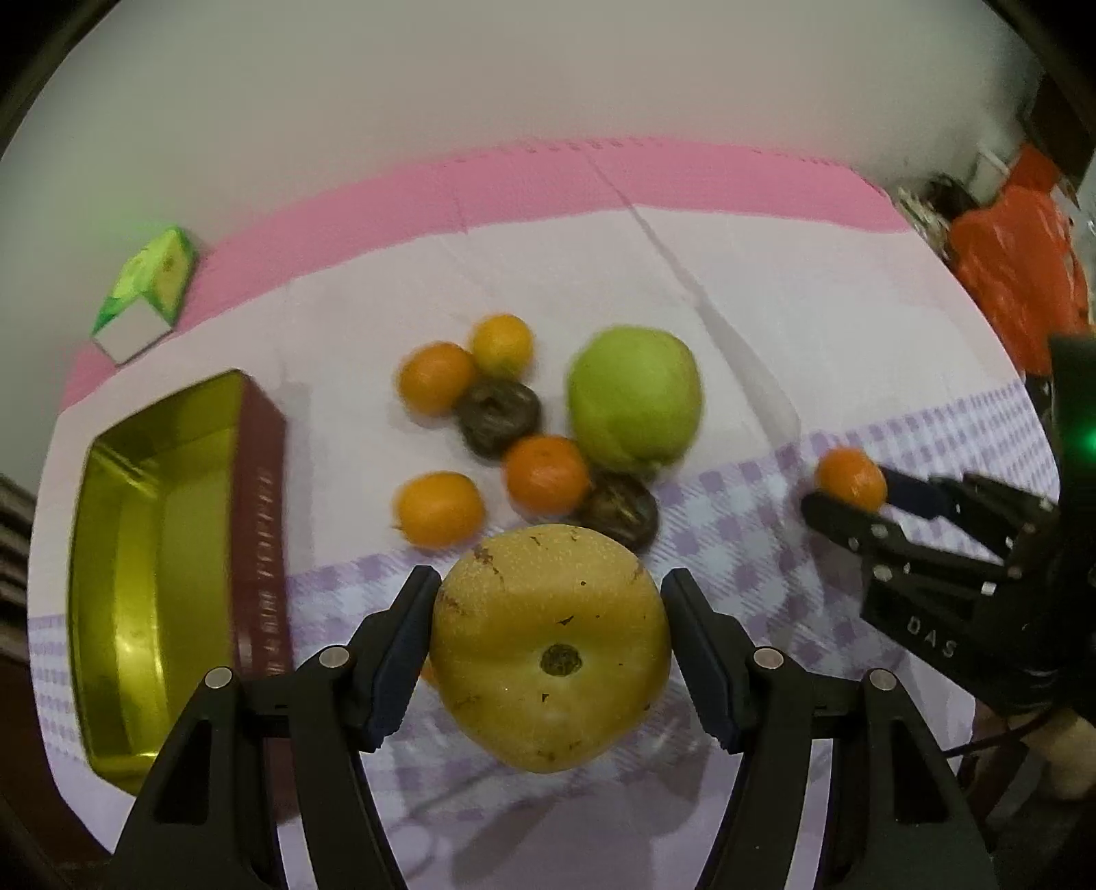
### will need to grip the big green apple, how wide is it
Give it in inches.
2.4 inches

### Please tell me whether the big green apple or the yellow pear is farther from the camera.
the big green apple

